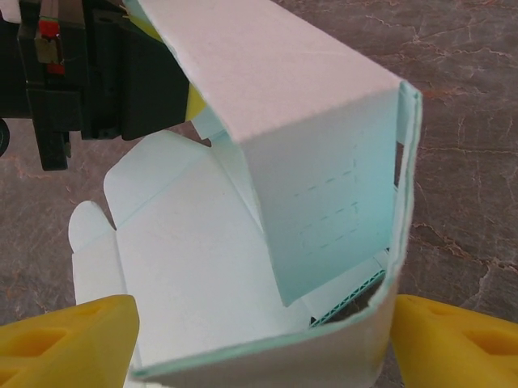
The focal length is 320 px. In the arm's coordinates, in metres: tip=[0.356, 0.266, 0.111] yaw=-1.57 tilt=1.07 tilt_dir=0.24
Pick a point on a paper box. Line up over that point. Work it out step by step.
Paper box: at (247, 238)
Spot straight below the gripper: (331, 344)
Error right in the picture: about -0.047 m
Error up in the picture: about 0.065 m
Picture right, in the arm's axes = (cos(yaw), sin(yaw)) = (cos(-1.57), sin(-1.57)) = (0.001, -1.000)
Picture up, in the arm's axes = (-sin(yaw), cos(yaw)) = (1.000, 0.001)
Move = error right * picture right + error up * picture up = -0.047 * (0.001, -1.000) + 0.065 * (1.000, 0.001) = (0.065, 0.047) m
Target = tip + move = (0.356, 0.266) + (0.065, 0.047) = (0.421, 0.313) m
Length of the move = sqrt(0.065^2 + 0.047^2) = 0.080 m
Lined up to begin with (within 0.02 m)? 0.080 >= 0.02, so no
